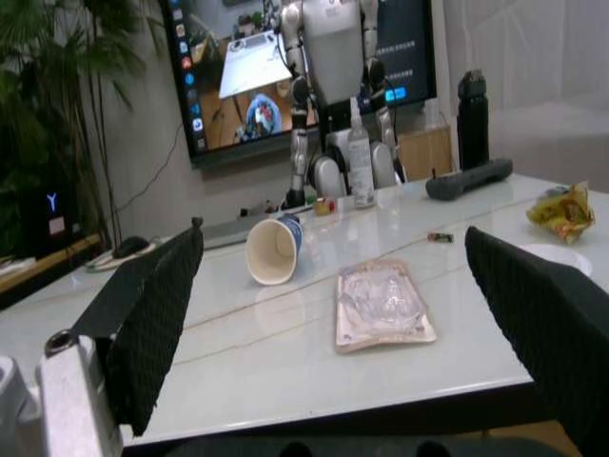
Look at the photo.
pixel (342, 50) z-depth - 1.1 m
pixel (524, 43) camera distance - 1.4 m
pixel (49, 220) to pixel (23, 32) straight line - 1.1 m
nearer to lens (pixel (49, 220) / pixel (279, 142)) - Pixel (49, 220)
pixel (560, 288) → pixel (353, 291) length - 0.4 m
farther from viewpoint pixel (23, 32) vs pixel (560, 288) - Pixel (23, 32)
